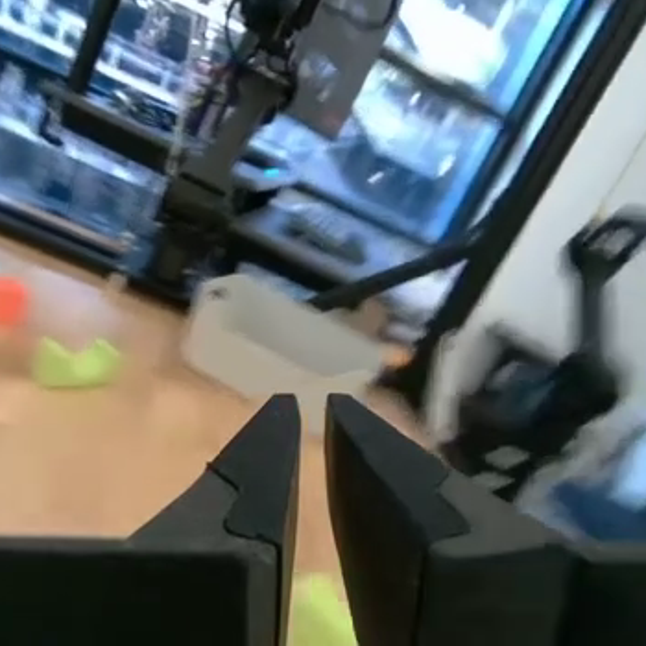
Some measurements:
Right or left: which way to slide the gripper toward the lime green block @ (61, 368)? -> left
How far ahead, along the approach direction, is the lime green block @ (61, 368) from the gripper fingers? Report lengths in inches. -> 13.2
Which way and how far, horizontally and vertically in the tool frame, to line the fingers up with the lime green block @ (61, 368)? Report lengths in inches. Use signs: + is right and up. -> [-6.5, -5.6]
